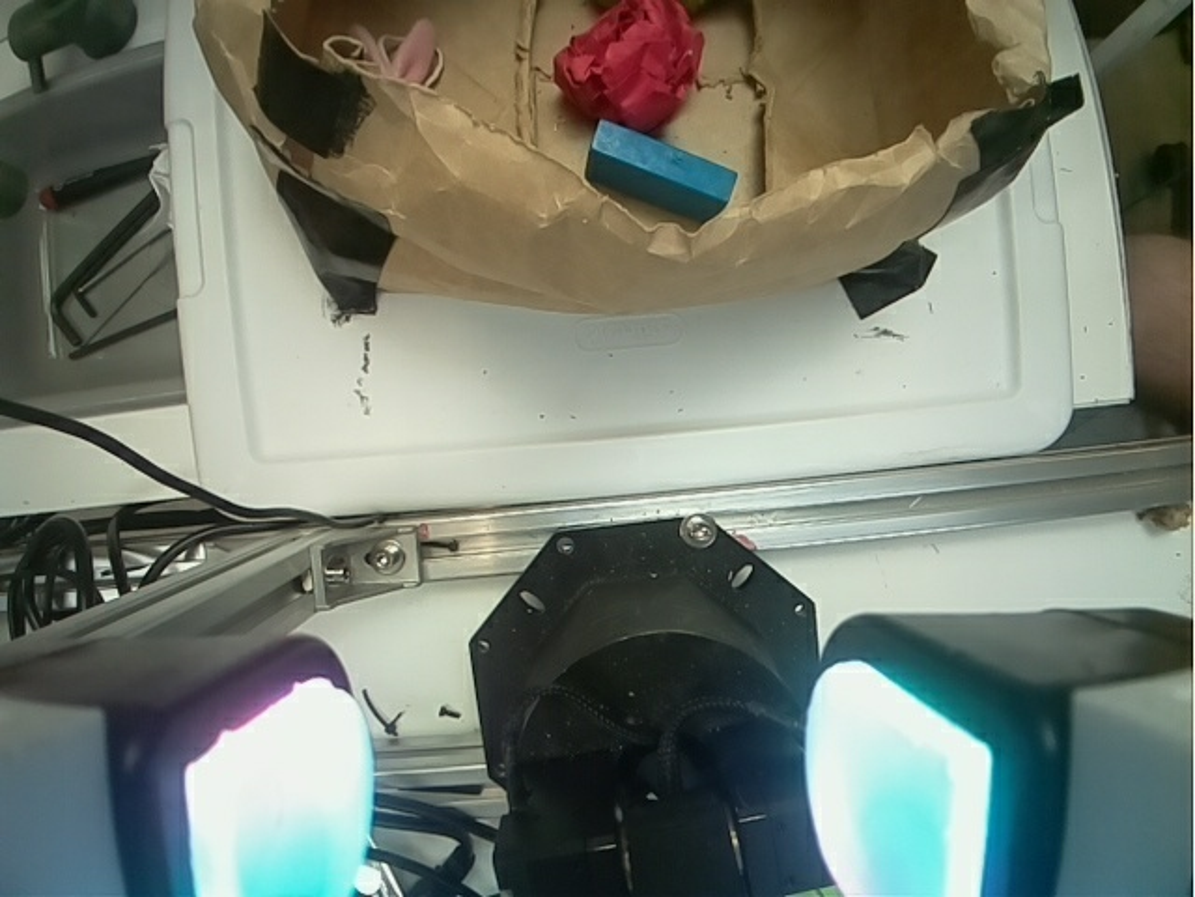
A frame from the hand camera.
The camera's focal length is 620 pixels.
is the blue block thinner than 1.3 centimeters across
Nope

From where the camera stands, is the metal rail or the flower closer?
The flower

Distance of the white tray from the lens?
28.4 centimeters

Can you estimate how long the blue block is?
6.2 centimeters

